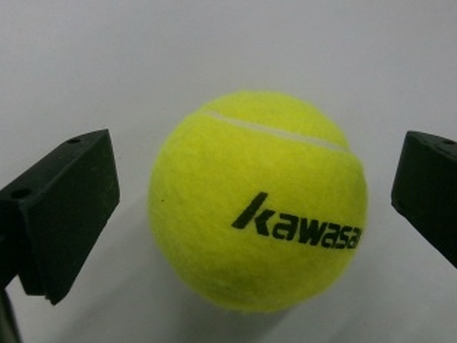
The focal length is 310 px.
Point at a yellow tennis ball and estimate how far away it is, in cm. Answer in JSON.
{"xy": [257, 199], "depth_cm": 6.8}
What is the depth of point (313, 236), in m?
0.070
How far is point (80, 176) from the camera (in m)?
0.075
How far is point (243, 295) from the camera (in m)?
0.074
